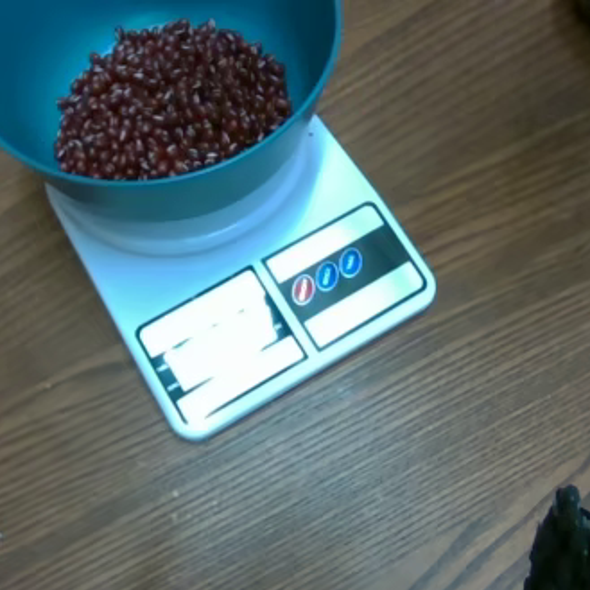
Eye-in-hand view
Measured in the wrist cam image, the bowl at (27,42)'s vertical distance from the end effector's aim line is 7.2 centimeters up.
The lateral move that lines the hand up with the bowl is 11.8 centimeters left.
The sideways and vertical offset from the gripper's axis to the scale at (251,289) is 0.8 centimeters left and 4.2 centimeters down.
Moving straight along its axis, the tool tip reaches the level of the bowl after 24.5 centimeters.
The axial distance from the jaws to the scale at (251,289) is 20.1 centimeters.
